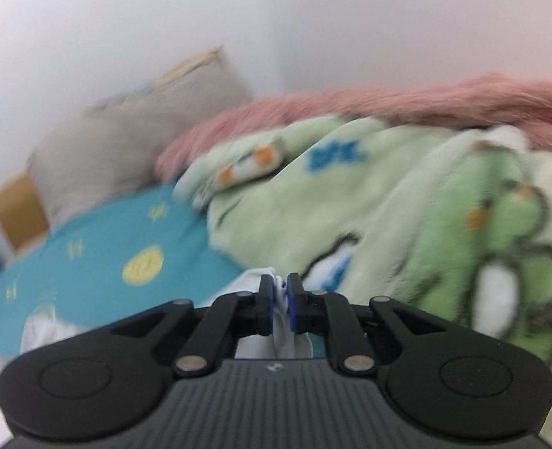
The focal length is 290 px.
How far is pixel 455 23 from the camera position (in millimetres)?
307

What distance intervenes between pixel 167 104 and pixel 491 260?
736 mm

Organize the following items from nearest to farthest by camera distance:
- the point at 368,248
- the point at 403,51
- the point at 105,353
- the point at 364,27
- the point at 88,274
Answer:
the point at 105,353, the point at 368,248, the point at 88,274, the point at 403,51, the point at 364,27

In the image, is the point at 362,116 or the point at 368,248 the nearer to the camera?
the point at 368,248

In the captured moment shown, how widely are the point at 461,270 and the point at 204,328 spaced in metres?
0.138

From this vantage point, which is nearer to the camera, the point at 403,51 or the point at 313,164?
the point at 313,164

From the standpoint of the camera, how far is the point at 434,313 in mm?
139

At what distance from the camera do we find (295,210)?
274 millimetres

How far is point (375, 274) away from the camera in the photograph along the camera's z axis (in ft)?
0.612

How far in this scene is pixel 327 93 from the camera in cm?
38.7

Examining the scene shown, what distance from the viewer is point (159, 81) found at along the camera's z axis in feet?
2.233

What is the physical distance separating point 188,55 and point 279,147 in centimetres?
68.2

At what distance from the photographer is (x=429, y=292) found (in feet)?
0.477

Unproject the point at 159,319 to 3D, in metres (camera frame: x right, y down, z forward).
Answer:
(-0.035, 0.029, 0.078)

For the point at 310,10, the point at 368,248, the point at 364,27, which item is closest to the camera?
the point at 368,248

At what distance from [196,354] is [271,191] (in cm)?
24.3

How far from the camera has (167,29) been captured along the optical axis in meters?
0.705

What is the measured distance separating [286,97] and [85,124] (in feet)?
1.800

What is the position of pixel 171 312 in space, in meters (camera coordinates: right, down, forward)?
(-0.031, 0.027, 0.080)

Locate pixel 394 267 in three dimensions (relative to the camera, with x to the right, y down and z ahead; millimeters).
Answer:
(76, 28, 173)

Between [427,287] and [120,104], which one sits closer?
[427,287]

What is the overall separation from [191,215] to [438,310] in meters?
0.413

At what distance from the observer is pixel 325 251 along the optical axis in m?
0.242
